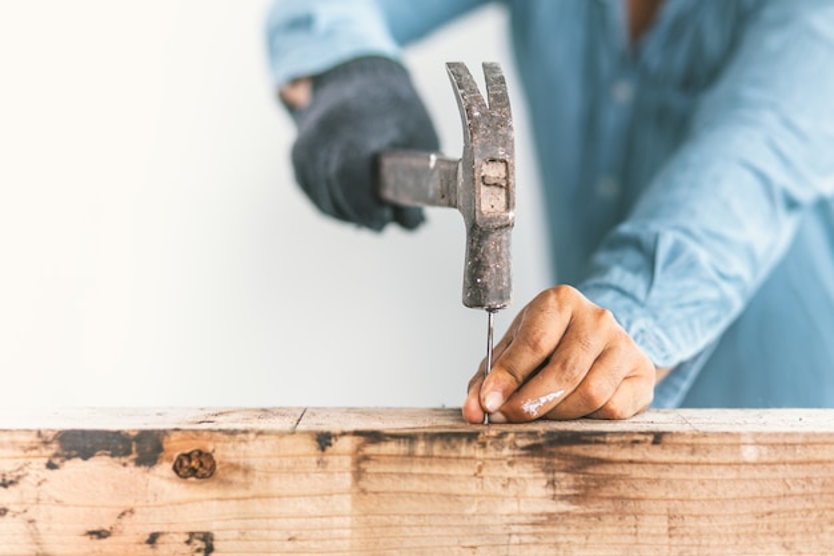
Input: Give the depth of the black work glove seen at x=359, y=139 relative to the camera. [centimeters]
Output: approximately 91.6 centimetres
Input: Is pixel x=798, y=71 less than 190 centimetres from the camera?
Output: yes
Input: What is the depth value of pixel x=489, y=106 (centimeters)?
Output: approximately 60.2 centimetres
